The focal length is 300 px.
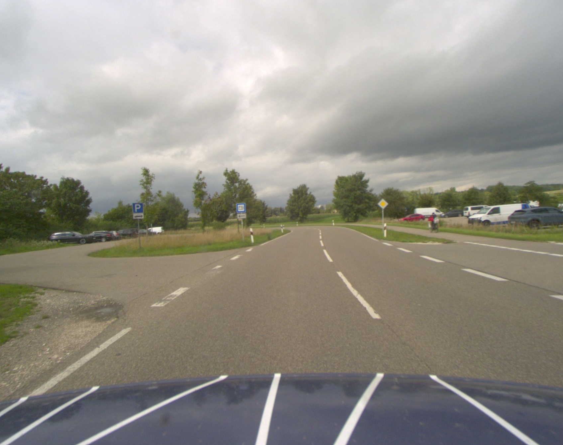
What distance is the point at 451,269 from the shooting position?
9.48 metres

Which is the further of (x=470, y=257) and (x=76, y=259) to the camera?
(x=76, y=259)

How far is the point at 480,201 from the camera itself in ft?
204

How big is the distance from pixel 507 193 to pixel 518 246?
227ft

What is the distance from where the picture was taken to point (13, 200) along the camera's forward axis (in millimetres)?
31941

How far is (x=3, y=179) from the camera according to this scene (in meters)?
34.9

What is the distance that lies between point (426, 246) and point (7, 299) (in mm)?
16881

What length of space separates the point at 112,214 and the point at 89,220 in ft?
22.4

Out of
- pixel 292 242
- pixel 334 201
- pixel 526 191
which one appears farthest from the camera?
pixel 334 201

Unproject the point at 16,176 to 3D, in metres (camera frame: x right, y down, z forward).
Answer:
(-31.87, -5.56, 36.11)

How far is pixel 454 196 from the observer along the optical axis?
64.1 m

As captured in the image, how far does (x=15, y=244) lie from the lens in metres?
25.3

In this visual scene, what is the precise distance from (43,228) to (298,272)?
43.5m

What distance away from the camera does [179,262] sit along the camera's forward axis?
1275cm

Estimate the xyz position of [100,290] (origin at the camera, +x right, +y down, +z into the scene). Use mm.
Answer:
(-4627, 1721, 7679)

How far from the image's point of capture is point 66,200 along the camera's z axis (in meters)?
50.2

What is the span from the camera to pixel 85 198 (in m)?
51.7

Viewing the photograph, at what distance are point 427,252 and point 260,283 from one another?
9.24 metres

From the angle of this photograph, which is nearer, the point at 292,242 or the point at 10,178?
the point at 292,242

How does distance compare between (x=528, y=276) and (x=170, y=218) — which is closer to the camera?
(x=528, y=276)

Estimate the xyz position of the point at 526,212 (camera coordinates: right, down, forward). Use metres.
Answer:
(18.02, -0.70, 22.50)

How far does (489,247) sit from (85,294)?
16.5 meters

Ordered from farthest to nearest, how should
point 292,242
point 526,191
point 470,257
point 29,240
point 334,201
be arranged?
point 334,201 → point 526,191 → point 29,240 → point 292,242 → point 470,257
